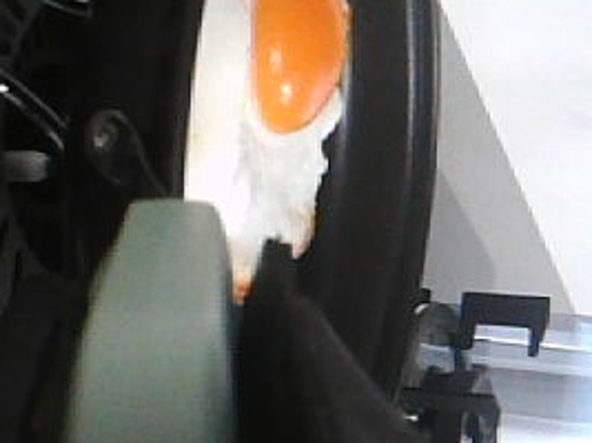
In this photo, of pixel (x=227, y=87) and pixel (x=586, y=40), the more distant one is pixel (x=586, y=40).
The distance from the camera to pixel (x=353, y=74) is 29.8 cm.
Looking through the camera, pixel (x=431, y=43) is about 30.2 cm away.
In this image, the depth of pixel (x=65, y=58) is roughly 23.8 cm.
The z-distance from the camera to pixel (x=477, y=23) is 70.2 cm.
